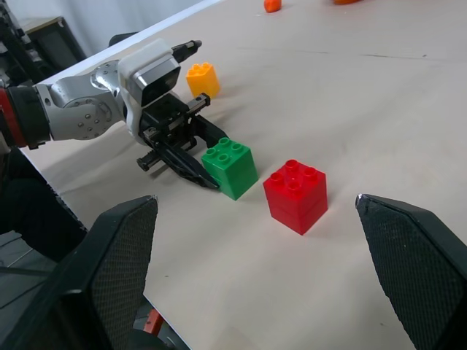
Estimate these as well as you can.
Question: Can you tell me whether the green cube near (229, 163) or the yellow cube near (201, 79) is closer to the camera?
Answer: It's the green cube.

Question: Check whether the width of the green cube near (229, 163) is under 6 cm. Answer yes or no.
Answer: yes

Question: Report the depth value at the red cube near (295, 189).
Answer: Roughly 17.9 cm.

